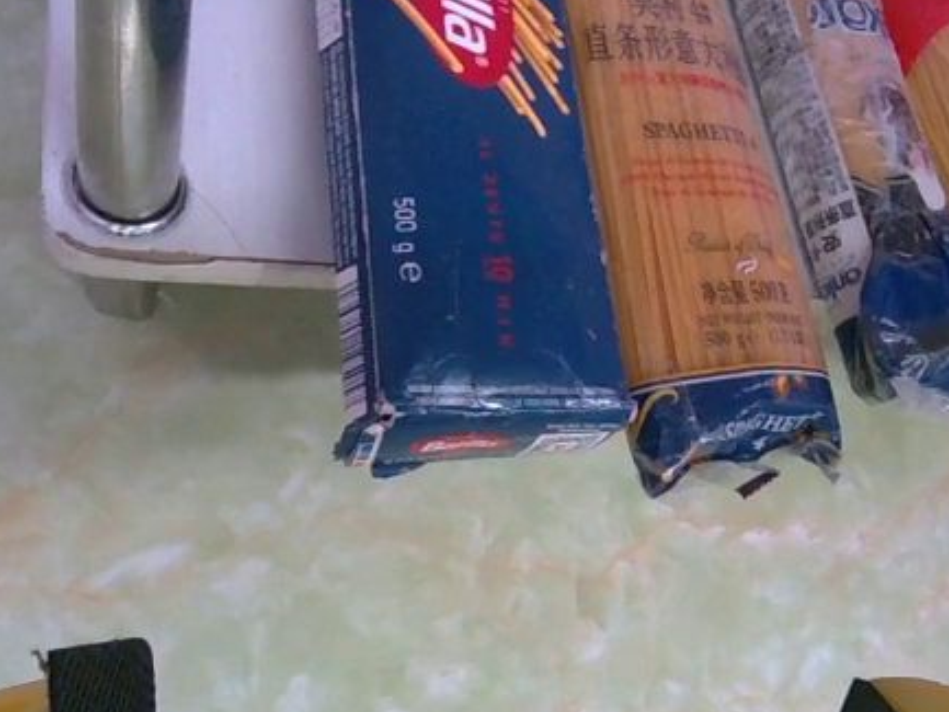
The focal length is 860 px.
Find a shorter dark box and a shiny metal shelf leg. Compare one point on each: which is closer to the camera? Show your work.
Shorter dark box: at (476, 244), depth ≈ 21.6 cm
Shiny metal shelf leg: at (130, 47), depth ≈ 16.2 cm
Comparison: 16.2 < 21.6
Answer: shiny metal shelf leg
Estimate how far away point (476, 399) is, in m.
0.21
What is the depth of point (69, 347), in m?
0.27
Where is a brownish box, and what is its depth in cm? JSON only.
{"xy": [678, 156], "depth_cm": 27.1}
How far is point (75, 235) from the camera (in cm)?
21.7
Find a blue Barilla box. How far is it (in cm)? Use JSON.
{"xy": [459, 156], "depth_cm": 22.3}
